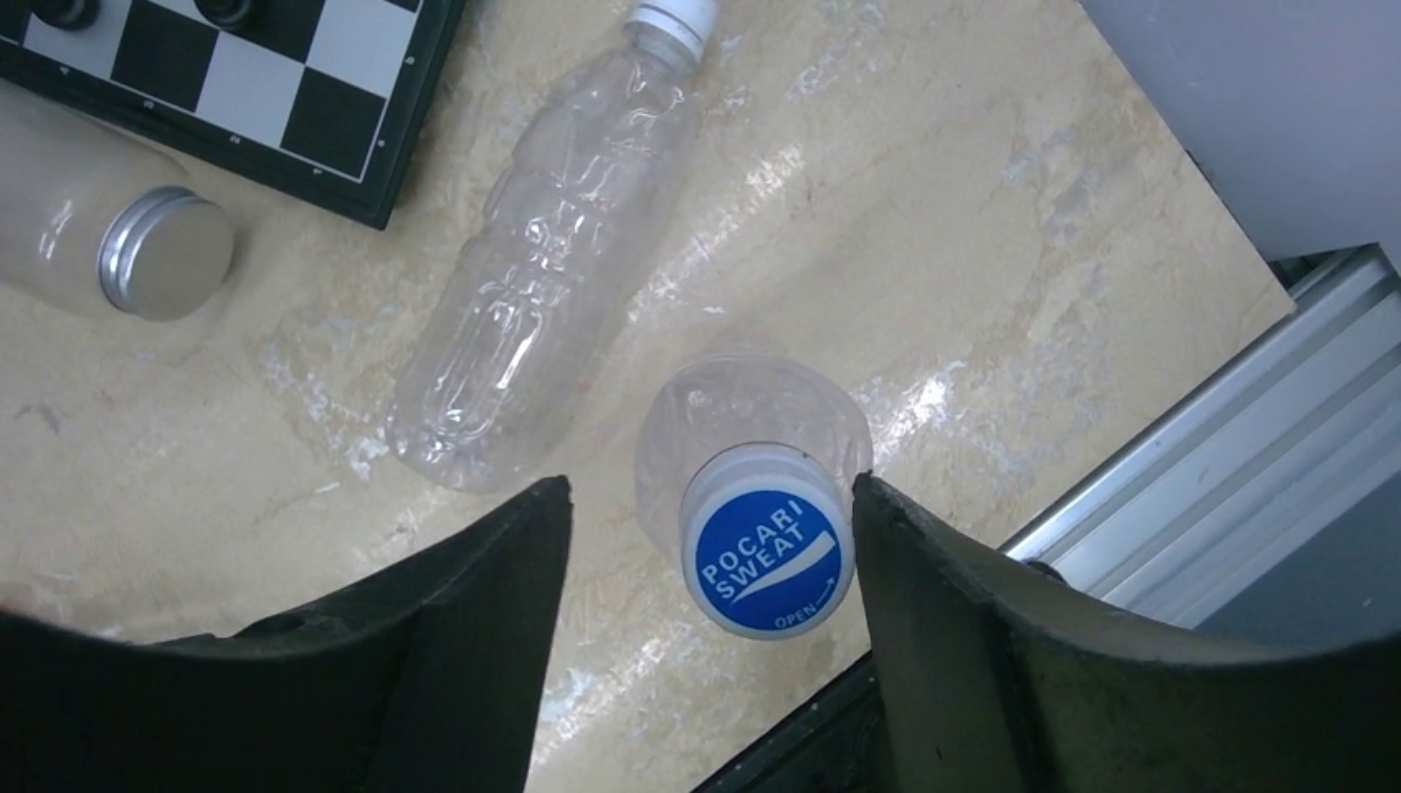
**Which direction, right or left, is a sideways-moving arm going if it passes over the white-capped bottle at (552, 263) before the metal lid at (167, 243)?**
left

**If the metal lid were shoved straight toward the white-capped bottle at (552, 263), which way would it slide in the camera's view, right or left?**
right

